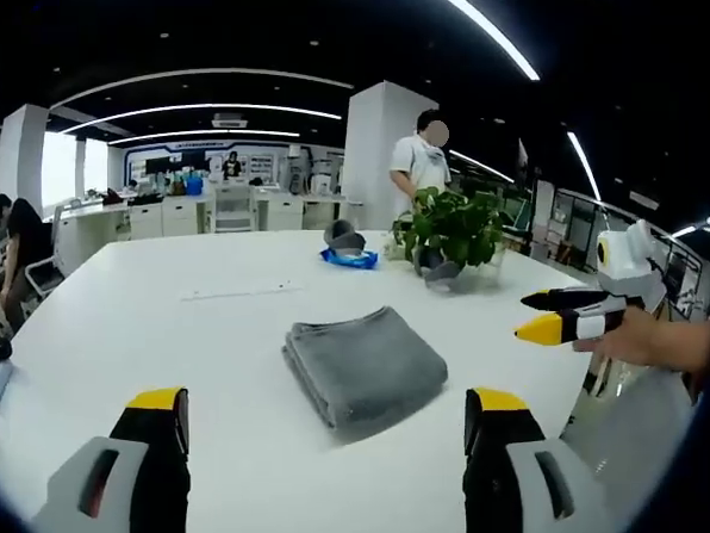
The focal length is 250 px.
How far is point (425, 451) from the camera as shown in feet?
0.70

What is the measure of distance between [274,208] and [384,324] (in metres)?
2.61

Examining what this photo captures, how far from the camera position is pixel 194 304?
16.84 inches

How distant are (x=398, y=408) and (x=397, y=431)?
35 mm

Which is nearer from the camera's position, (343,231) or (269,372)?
(269,372)

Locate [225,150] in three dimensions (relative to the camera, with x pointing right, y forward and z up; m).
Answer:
(-3.207, 5.306, 2.975)

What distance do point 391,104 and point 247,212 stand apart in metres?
2.45

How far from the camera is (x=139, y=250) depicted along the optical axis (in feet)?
2.18

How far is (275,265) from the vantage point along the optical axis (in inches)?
27.60

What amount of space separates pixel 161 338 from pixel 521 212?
7.069 feet

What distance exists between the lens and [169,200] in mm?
2180

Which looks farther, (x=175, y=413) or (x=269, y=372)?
(x=269, y=372)

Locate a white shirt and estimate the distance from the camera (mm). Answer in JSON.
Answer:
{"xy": [421, 162], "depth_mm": 1587}

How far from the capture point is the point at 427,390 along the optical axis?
0.30m

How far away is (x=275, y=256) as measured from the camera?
772 mm

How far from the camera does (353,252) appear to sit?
2.485ft

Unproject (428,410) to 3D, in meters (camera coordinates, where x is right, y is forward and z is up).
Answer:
(0.096, 0.273, -0.181)

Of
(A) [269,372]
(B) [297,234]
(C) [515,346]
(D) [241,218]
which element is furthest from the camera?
(D) [241,218]
